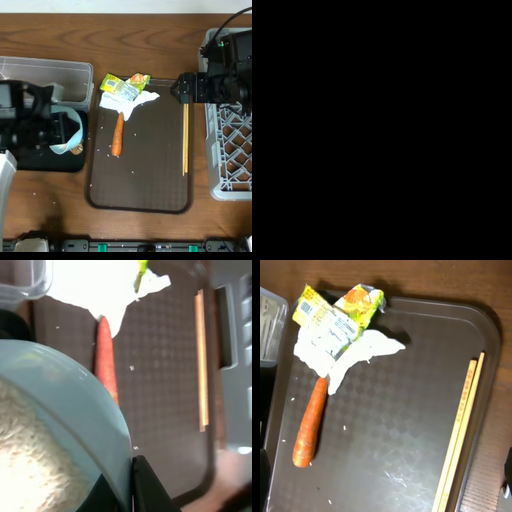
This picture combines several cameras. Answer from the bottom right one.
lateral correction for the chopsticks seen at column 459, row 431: right by 8 centimetres
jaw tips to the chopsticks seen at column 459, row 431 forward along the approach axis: 14 centimetres
